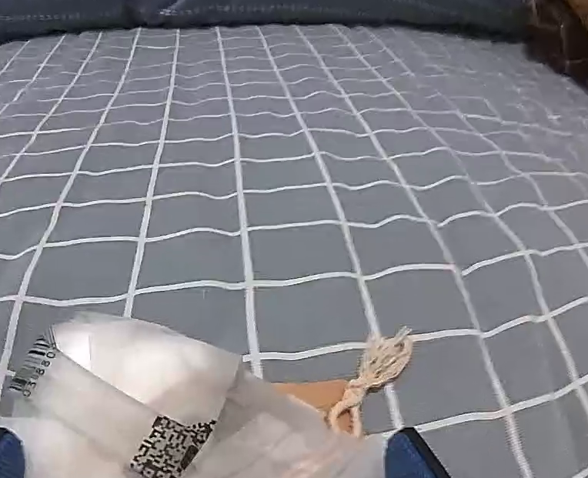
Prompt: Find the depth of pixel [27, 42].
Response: About 20.1 in.

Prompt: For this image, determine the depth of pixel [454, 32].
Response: About 26.6 in.

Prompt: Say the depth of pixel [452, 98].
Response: About 16.8 in.

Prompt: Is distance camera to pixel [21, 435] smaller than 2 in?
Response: No.

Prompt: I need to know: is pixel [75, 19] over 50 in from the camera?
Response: No.

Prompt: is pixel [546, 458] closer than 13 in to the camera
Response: Yes.

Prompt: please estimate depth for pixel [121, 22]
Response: About 21.5 in.

